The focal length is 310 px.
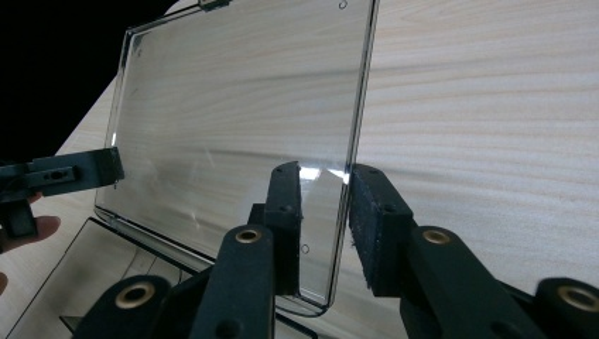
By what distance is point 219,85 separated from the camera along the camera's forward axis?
30.2 centimetres

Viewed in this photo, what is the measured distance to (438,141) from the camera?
0.522 ft

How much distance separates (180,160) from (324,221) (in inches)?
6.23

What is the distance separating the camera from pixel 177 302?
0.060 metres

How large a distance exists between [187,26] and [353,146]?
1.227 feet

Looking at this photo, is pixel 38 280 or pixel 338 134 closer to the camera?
pixel 338 134

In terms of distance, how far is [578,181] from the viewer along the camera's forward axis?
12.1 centimetres

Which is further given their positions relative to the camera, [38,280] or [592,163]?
[38,280]

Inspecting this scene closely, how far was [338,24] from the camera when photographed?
0.258 m

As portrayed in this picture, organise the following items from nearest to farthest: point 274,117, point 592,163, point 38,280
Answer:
1. point 592,163
2. point 274,117
3. point 38,280

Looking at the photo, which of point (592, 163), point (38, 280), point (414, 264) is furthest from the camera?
point (38, 280)

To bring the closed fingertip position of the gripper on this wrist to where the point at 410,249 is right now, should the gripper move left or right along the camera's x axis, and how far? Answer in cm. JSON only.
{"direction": "right", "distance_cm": 1.7}

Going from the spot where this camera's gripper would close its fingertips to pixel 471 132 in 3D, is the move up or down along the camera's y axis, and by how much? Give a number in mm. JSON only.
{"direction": "up", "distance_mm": 25}

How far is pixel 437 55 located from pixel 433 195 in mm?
96

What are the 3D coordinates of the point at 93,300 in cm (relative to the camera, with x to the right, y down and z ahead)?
(-15.2, 9.7, 22.6)

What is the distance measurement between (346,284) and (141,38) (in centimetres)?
54.7

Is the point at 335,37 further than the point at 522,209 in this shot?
Yes

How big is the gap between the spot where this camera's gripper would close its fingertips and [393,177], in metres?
0.064

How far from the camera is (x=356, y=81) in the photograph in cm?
21.2

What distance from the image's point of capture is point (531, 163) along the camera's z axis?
0.435ft

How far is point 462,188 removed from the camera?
0.141m

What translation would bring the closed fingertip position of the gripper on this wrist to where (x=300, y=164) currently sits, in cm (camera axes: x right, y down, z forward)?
(-0.8, -1.0, 8.5)

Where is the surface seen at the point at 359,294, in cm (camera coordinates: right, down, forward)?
(2.8, 5.7, 13.9)

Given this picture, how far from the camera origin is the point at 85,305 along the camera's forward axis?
22.7 cm

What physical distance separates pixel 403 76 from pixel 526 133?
0.256 ft

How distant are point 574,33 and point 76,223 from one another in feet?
1.323

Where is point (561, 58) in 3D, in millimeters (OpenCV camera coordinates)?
(129, -54, 150)
